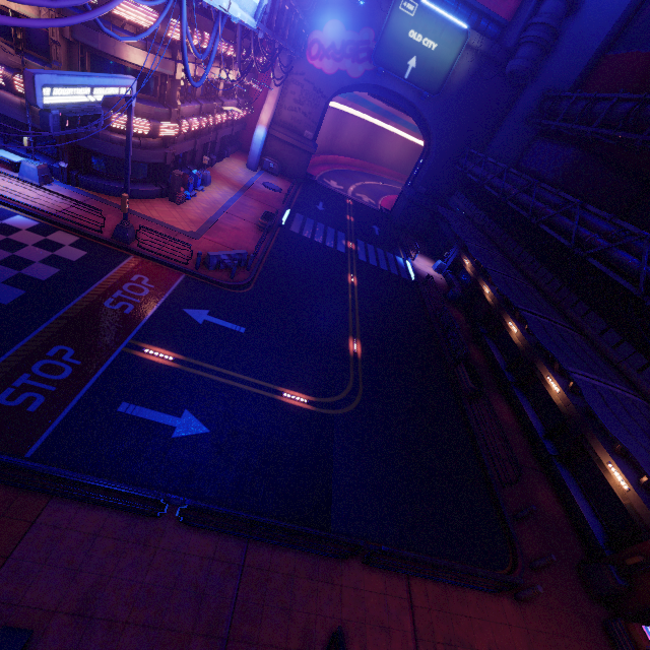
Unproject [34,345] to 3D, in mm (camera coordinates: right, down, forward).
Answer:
(-9751, 698, 10891)

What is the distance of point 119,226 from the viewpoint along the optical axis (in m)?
16.3

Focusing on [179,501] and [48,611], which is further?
[179,501]

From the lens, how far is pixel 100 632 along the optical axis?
6.68 m

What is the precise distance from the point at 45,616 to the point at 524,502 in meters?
16.2

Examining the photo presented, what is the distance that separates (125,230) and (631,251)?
24579 millimetres

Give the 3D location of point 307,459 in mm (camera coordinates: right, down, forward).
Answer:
(-640, 4849, 11711)

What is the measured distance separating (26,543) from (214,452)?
15.1 feet

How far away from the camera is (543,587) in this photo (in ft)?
37.3

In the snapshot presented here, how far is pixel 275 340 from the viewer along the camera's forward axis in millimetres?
15875

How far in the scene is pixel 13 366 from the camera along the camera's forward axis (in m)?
10.1

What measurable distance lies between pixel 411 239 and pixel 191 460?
35365mm

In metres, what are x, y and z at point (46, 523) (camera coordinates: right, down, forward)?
(-6.51, 4.64, 7.59)

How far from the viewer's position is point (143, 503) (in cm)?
863

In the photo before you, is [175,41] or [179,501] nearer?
[179,501]

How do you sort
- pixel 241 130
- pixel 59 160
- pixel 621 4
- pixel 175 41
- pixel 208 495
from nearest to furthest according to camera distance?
pixel 208 495 → pixel 175 41 → pixel 59 160 → pixel 621 4 → pixel 241 130

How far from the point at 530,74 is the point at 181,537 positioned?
132 feet

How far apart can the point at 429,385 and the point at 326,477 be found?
901cm

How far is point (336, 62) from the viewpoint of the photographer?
31.9 meters

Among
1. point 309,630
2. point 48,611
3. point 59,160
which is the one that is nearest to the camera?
point 48,611

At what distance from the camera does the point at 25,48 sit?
1575 cm

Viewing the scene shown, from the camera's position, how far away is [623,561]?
12.1 m

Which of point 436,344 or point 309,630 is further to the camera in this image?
point 436,344
